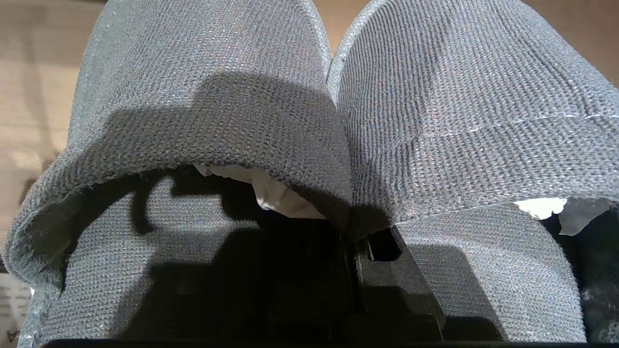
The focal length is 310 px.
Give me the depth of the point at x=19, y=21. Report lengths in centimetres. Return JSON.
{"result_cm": 57.1}
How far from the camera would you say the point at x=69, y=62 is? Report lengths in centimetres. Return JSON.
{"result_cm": 57.4}
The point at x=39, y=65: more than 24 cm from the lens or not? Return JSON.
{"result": true}
